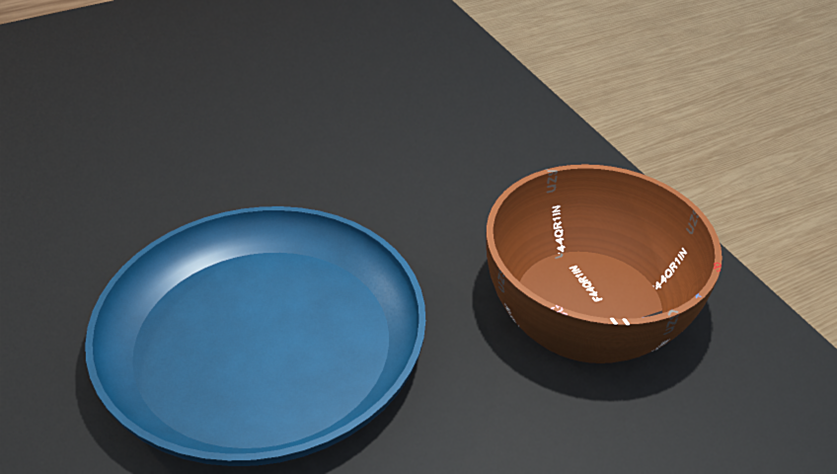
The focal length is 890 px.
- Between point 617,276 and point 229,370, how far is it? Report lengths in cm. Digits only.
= 27
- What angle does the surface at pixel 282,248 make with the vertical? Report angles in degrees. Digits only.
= 62
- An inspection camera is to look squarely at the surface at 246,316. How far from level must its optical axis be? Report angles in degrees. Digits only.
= 90
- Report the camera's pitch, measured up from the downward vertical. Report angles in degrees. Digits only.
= 47
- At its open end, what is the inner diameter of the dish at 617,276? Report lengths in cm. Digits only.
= 14
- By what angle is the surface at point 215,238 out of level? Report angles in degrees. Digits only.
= 48
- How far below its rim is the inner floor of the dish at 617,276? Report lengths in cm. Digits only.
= 6
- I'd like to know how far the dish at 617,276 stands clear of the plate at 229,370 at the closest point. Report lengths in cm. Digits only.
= 4
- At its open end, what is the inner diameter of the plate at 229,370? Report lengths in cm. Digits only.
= 20
